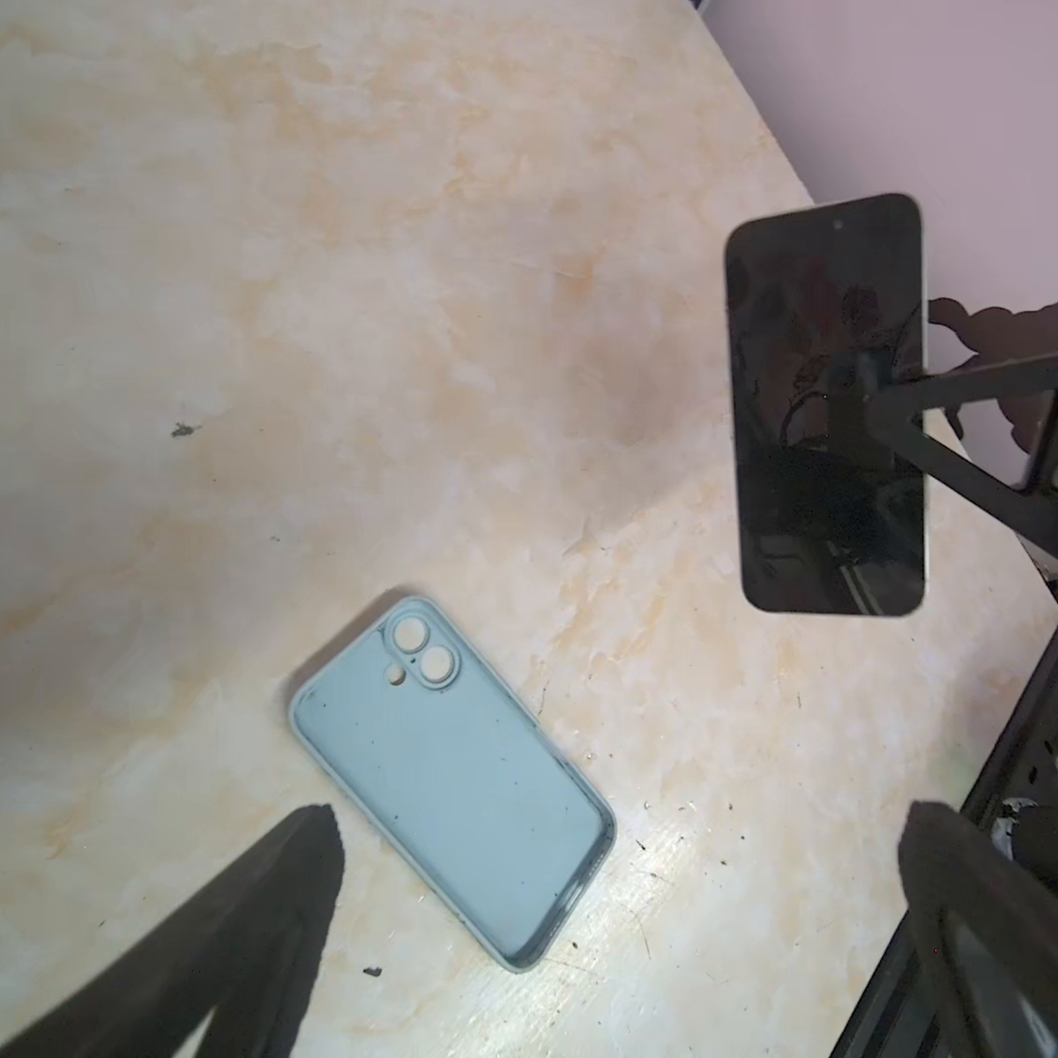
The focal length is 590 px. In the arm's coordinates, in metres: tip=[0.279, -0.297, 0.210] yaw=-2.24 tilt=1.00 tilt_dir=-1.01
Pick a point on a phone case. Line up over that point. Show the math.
Phone case: pixel (441, 758)
Where the gripper would land: (401, 822)
Gap right in the image ~ 0.014 m
Gap up in the image ~ 0.024 m
Image right, in the arm's axes = (cos(yaw), sin(yaw)) = (cos(-2.24), sin(-2.24)) = (-0.620, -0.784)
Image up, in the arm's axes = (-sin(yaw), cos(yaw)) = (0.784, -0.620)
Move = gap right * image right + gap up * image up = 0.014 * (-0.620, -0.784) + 0.024 * (0.784, -0.620) = (0.010, -0.026) m
New position = tip + move = (0.279, -0.297) + (0.010, -0.026) = (0.289, -0.323) m
Length of the move = sqrt(0.010**2 + (-0.026)**2) = 0.028 m
Lined up already (within 0.02 m)? 0.028 >= 0.02, so no
